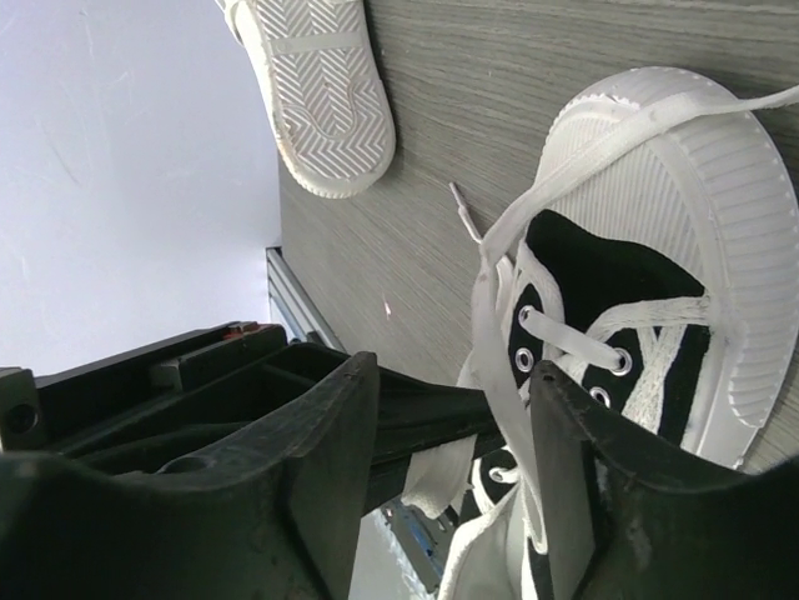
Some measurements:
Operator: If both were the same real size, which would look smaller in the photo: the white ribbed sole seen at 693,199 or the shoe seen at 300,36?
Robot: The shoe
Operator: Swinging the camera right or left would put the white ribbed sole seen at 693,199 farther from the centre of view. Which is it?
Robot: Left
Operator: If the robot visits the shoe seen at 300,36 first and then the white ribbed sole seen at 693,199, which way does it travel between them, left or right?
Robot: Right
